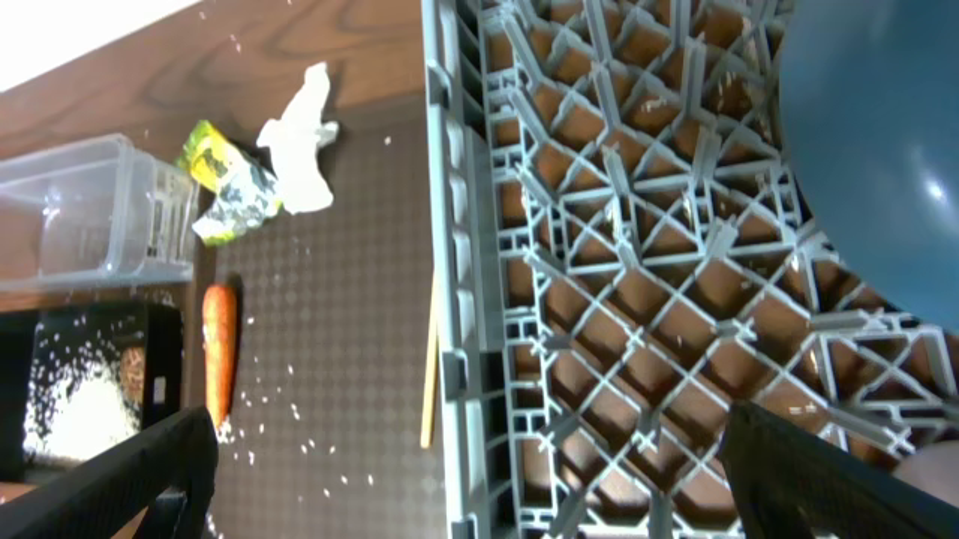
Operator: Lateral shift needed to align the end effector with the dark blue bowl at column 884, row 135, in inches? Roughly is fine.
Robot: 6 inches to the right
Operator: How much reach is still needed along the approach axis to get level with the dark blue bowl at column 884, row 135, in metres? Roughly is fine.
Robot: 0.12 metres
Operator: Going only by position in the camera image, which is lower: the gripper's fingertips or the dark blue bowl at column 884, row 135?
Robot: the gripper's fingertips
